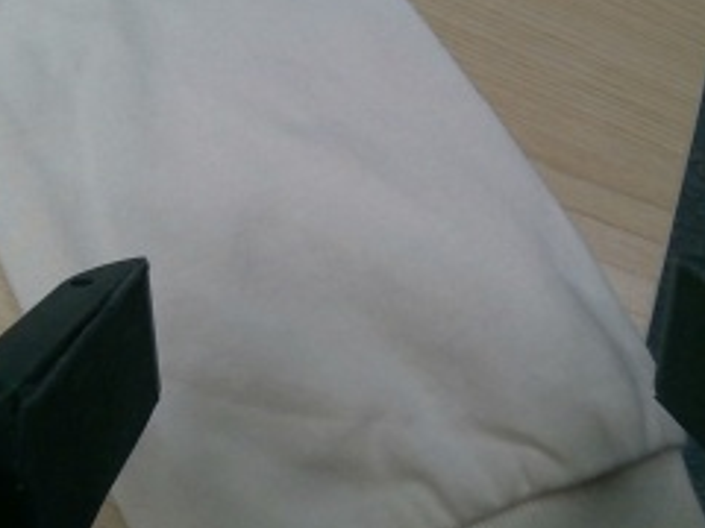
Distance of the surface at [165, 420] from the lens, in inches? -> 4.6
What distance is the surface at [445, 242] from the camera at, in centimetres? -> 13.9
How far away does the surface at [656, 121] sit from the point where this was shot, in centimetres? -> 16.5
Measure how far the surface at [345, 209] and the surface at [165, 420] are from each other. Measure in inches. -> 2.3
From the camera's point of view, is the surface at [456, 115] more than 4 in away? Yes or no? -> Yes.
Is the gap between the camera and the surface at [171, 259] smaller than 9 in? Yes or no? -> Yes.
